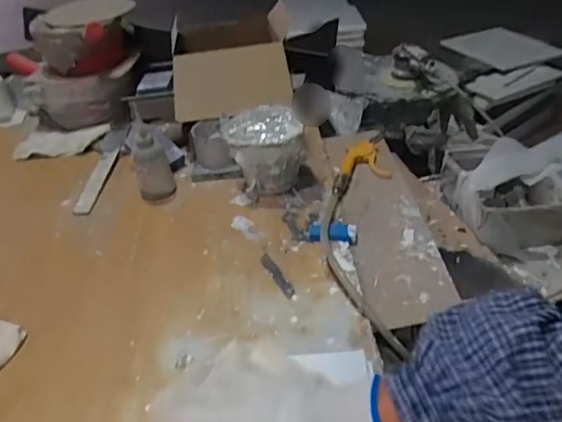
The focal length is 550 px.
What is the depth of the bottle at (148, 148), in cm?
94.2
